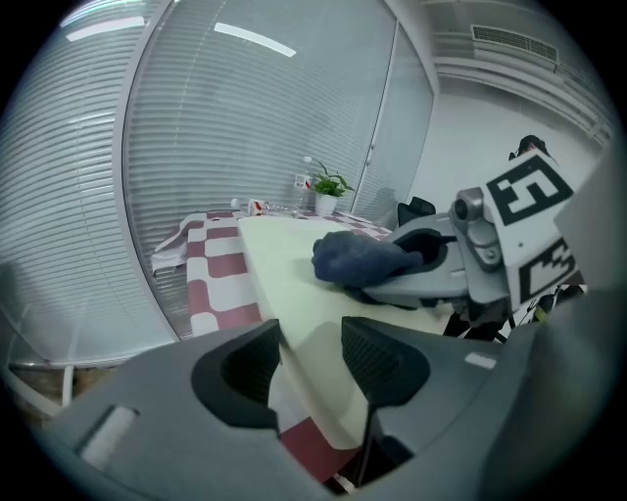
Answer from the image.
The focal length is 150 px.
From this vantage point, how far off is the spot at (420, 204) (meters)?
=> 1.411
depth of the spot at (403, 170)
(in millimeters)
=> 1202
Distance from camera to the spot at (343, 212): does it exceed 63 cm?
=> yes
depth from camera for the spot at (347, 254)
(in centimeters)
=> 12.7
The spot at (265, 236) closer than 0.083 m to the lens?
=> no
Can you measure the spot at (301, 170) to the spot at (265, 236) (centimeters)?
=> 45.5
